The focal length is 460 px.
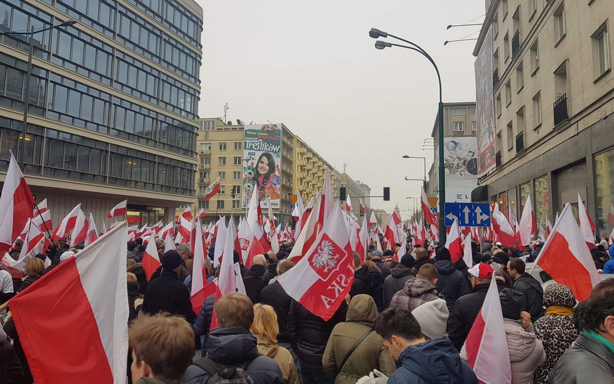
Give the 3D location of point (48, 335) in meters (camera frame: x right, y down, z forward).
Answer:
(-1.64, 0.91, 2.91)

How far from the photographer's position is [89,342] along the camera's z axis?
118 inches

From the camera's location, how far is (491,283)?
369 cm

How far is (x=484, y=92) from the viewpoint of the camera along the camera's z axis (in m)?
34.2

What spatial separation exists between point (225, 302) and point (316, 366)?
6.46ft

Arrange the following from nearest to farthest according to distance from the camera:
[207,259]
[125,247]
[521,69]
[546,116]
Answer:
[125,247], [207,259], [546,116], [521,69]

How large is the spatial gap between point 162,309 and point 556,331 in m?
4.12

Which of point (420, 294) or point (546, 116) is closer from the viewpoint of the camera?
point (420, 294)

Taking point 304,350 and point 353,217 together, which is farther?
point 353,217

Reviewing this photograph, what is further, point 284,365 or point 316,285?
point 316,285

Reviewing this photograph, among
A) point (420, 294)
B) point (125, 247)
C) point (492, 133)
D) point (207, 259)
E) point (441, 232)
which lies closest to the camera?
point (125, 247)

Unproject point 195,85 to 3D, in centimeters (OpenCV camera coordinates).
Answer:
(-1042, -991, 4278)

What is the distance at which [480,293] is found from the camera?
4.78 meters

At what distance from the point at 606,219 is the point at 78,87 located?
29.7 meters

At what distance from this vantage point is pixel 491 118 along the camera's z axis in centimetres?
3167

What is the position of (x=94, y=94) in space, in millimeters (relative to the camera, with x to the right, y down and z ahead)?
(-14400, -6596, 31141)

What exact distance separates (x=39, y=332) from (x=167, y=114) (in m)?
37.8

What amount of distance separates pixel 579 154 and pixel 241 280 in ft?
50.3

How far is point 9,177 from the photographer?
27.2 ft

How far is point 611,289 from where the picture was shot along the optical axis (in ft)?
8.64

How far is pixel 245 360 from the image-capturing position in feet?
9.70

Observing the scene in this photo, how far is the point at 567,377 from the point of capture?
248cm

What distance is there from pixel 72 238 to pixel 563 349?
14.4 meters
